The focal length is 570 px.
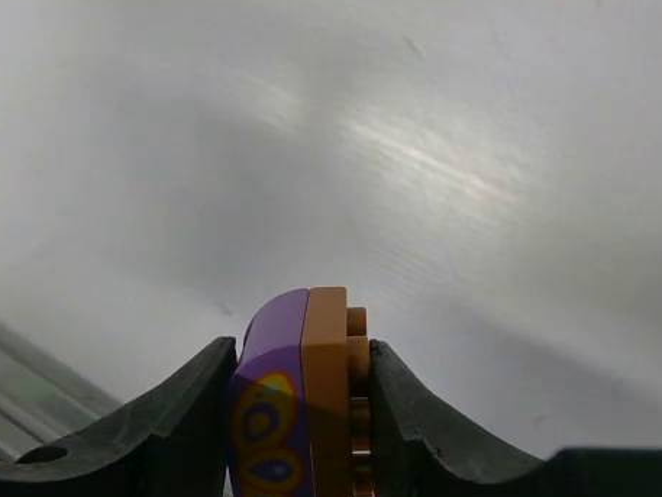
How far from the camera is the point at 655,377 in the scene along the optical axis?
235 millimetres

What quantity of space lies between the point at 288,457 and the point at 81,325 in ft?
0.860

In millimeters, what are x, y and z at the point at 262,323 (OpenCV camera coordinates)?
(-16, 18, 133)

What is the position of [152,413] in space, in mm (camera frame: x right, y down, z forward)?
(-29, 27, 92)

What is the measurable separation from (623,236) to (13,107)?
35.0 cm

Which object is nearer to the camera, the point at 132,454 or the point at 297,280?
the point at 132,454

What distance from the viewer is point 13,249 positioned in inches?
14.04

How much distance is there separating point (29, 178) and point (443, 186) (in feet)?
0.835

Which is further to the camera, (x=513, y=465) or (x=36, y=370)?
(x=36, y=370)

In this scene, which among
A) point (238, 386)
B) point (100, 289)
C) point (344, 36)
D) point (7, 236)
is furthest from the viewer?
point (7, 236)

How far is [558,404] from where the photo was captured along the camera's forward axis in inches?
9.76

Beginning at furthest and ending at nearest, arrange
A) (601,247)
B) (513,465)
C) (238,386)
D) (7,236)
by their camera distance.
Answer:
(7,236)
(601,247)
(238,386)
(513,465)

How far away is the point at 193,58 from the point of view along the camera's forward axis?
309 mm

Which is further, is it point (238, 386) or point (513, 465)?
point (238, 386)

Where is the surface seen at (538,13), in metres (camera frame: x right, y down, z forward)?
(0.089, -0.101, 0.250)

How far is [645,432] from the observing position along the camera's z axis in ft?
0.774

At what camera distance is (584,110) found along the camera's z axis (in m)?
0.244

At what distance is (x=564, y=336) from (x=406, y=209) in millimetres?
90

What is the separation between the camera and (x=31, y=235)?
0.351 metres

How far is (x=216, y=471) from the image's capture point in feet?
0.380

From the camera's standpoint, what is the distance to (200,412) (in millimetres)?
101

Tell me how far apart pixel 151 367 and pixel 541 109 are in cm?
24.4
